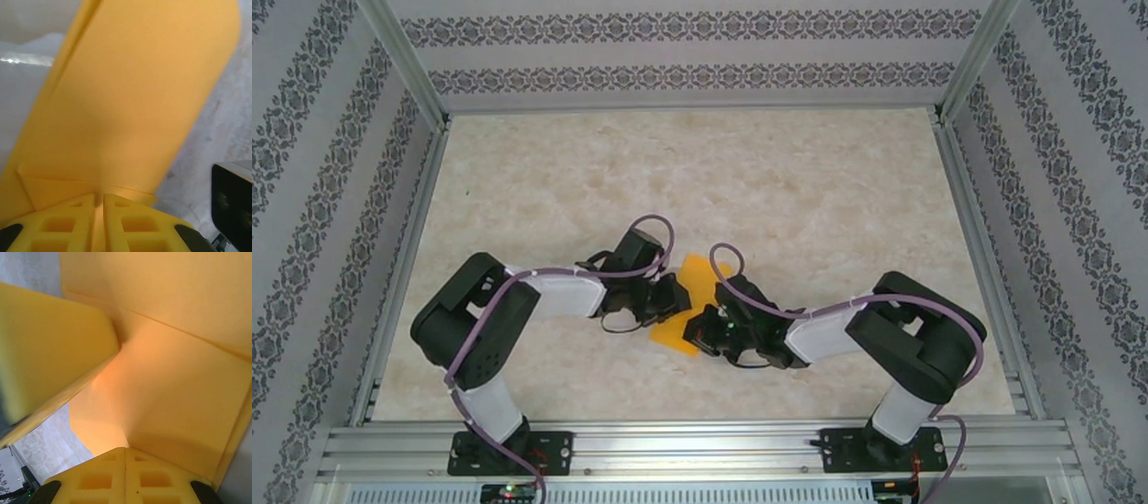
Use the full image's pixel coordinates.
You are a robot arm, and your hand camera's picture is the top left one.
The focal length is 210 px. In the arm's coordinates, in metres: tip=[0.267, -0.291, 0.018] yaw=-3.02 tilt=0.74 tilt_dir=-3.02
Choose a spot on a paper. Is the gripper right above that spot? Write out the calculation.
Paper: at (132, 105)
Going straight down, the gripper lands at: (97, 202)
Error right in the picture ~ 0.019 m
Error up in the picture ~ 0.042 m
Picture right, in the arm's axes = (cos(yaw), sin(yaw)) = (cos(-3.02), sin(-3.02)) = (-0.993, -0.121)
Picture up, in the arm's axes = (-sin(yaw), cos(yaw)) = (0.121, -0.993)
Move = error right * picture right + error up * picture up = 0.019 * (-0.993, -0.121) + 0.042 * (0.121, -0.993) = (-0.014, -0.044) m
New position = tip + move = (0.267, -0.291) + (-0.014, -0.044) = (0.253, -0.335) m
Length of the move = sqrt((-0.014)**2 + (-0.044)**2) = 0.046 m
Lined up (within 0.02 m)? 0.046 >= 0.02, so no
